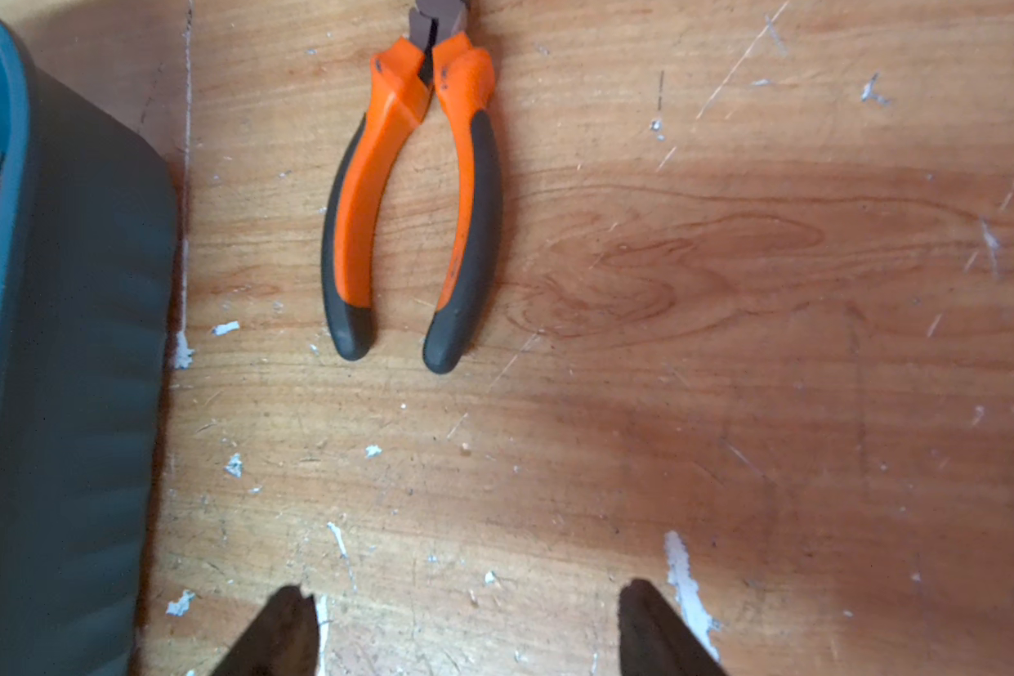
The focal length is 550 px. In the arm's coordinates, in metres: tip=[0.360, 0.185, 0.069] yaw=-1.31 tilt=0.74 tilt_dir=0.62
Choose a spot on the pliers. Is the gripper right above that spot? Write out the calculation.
Pliers: at (438, 57)
Spot straight below the gripper: (531, 551)
Offset right in the image: about -0.021 m
Offset up in the image: about 0.129 m
Image right, in the arm's axes = (cos(yaw), sin(yaw)) = (cos(-1.31), sin(-1.31)) = (0.258, -0.966)
Image up, in the arm's axes = (-sin(yaw), cos(yaw)) = (0.966, 0.258)
Move = offset right * image right + offset up * image up = -0.021 * (0.258, -0.966) + 0.129 * (0.966, 0.258) = (0.119, 0.054) m
Target = tip + move = (0.360, 0.185) + (0.119, 0.054) = (0.479, 0.239) m
Length of the move = sqrt(0.119^2 + 0.054^2) = 0.131 m
Lined up (within 0.02 m)? 0.131 >= 0.02, so no
